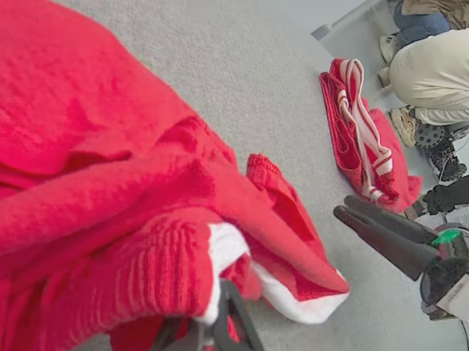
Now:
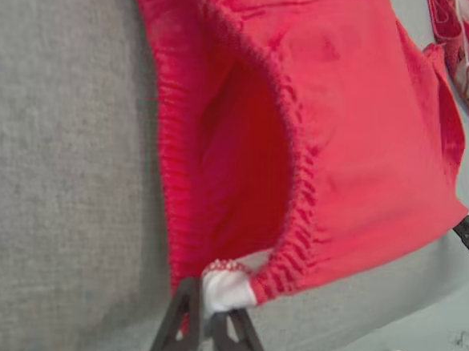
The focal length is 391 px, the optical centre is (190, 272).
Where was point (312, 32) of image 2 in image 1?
out of view
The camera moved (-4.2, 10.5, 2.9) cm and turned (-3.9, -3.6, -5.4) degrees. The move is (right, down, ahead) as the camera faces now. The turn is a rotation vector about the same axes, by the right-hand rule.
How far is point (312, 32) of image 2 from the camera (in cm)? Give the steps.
Match in image 1: out of view, so can't triangulate
Depth ≈ 12.1 cm
